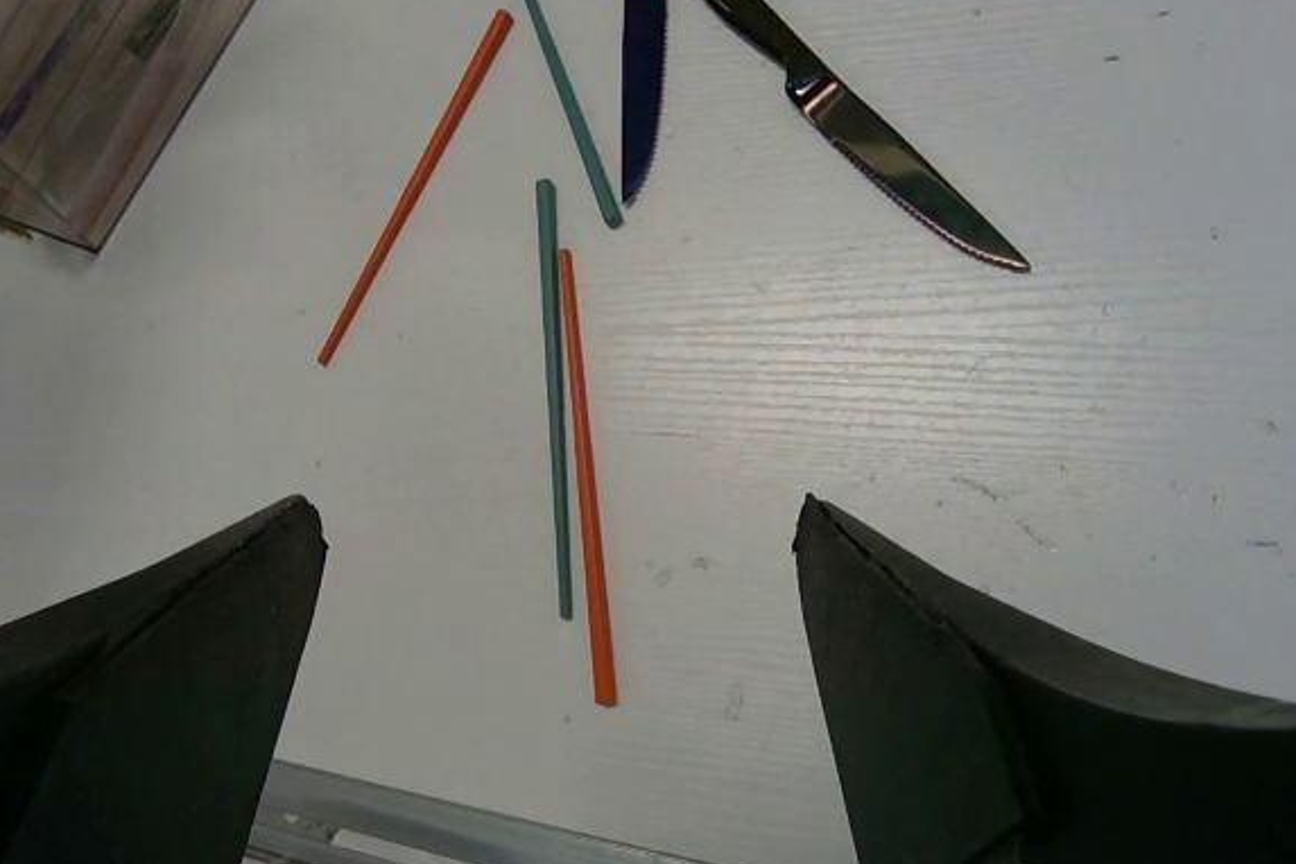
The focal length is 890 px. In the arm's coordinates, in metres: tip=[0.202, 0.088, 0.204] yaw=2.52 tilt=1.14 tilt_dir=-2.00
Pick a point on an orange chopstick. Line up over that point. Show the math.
Orange chopstick: at (584, 476)
Where the gripper would land: (786, 571)
Gap right in the image ≈ -0.079 m
Gap up in the image ≈ 0.040 m
Image right, in the arm's axes = (cos(yaw), sin(yaw)) = (cos(2.52), sin(2.52)) = (-0.813, 0.582)
Image up, in the arm's axes = (-sin(yaw), cos(yaw)) = (-0.582, -0.813)
Move = gap right × image right + gap up × image up = -0.079 × (-0.813, 0.582) + 0.040 × (-0.582, -0.813) = (0.041, -0.078) m
Target = tip + move = (0.202, 0.088) + (0.041, -0.078) = (0.243, 0.010) m
Distance to move = √(0.041² + (-0.078)²) = 0.088 m
Lined up already (within 0.02 m)? 0.088 ≥ 0.02, so no
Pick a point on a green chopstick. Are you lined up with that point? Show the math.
Green chopstick: at (553, 396)
Where the gripper would land: (786, 571)
Gap right in the image ≈ -0.093 m
Gap up in the image ≈ 0.073 m
Image right, in the arm's axes = (cos(yaw), sin(yaw)) = (cos(2.52), sin(2.52)) = (-0.813, 0.582)
Image up, in the arm's axes = (-sin(yaw), cos(yaw)) = (-0.582, -0.813)
Move = gap right × image right + gap up × image up = -0.093 × (-0.813, 0.582) + 0.073 × (-0.582, -0.813) = (0.033, -0.113) m
Target = tip + move = (0.202, 0.088) + (0.033, -0.113) = (0.235, -0.025) m
Distance to move = √(0.033² + (-0.113)²) = 0.118 m
Lined up (within 0.02 m)? 0.118 ≥ 0.02, so no
